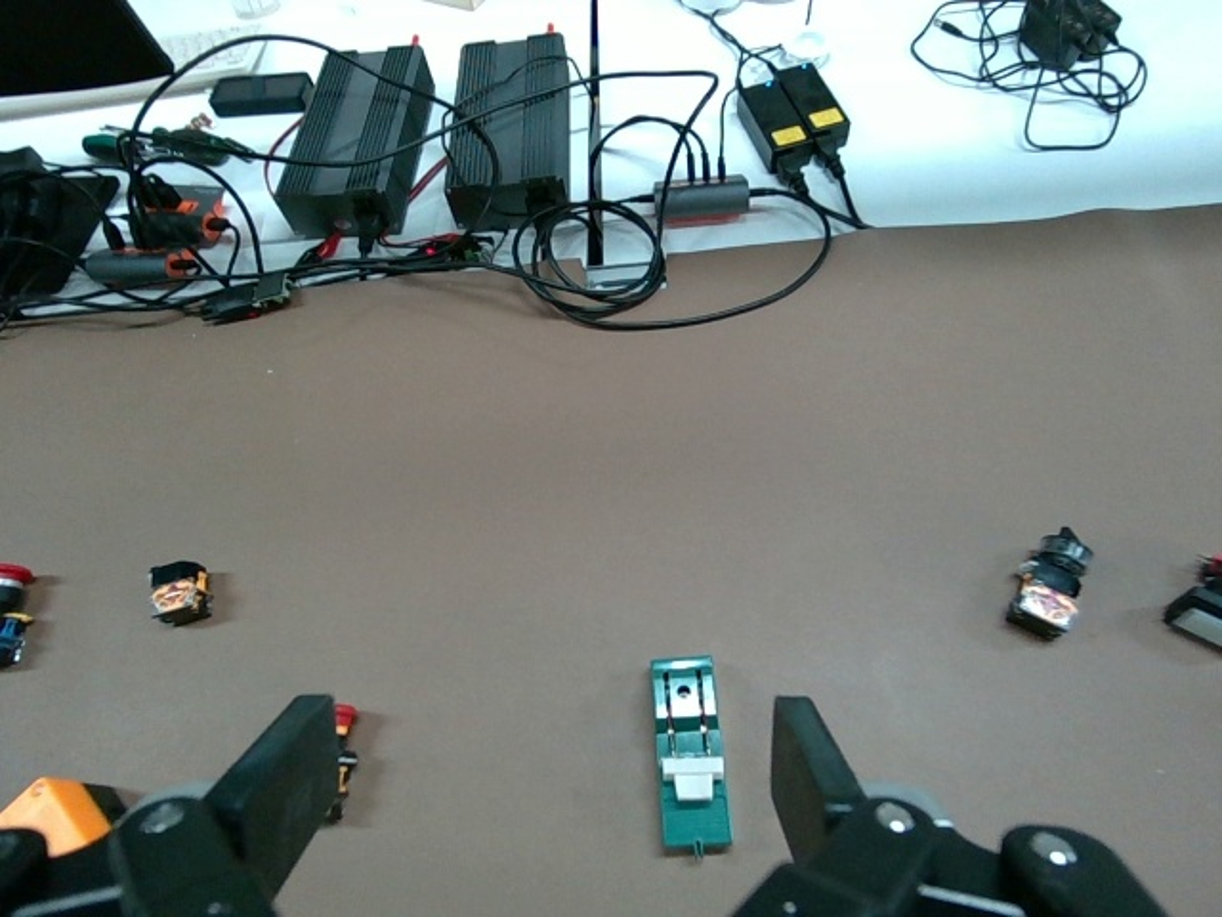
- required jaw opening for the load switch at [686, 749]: 4.4 cm.
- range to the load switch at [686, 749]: 47.4 cm.
